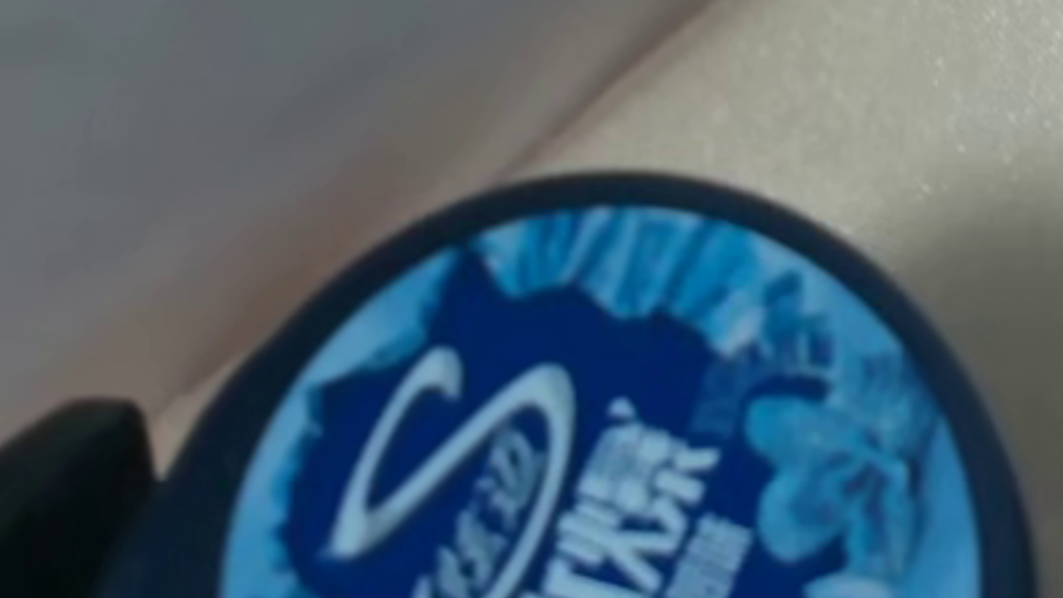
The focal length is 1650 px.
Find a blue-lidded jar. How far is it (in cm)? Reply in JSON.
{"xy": [610, 463], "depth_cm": 9.2}
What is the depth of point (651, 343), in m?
0.096
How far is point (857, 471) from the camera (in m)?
0.092
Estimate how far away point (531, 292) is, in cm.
9.7
